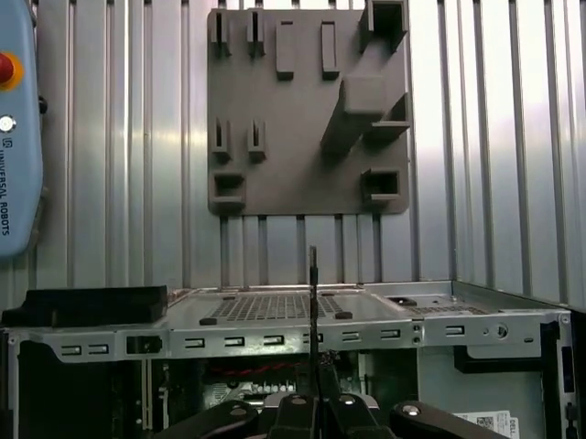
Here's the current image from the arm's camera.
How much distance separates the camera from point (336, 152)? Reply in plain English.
Point (336, 152) has a depth from the camera of 37.3 centimeters.
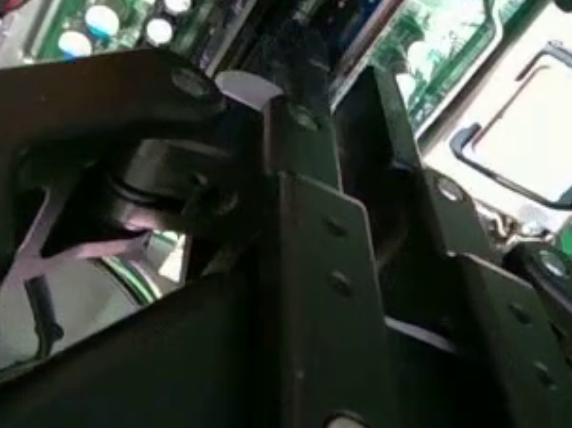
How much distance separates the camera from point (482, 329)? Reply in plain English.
Point (482, 329) has a depth from the camera of 9.3 centimeters.
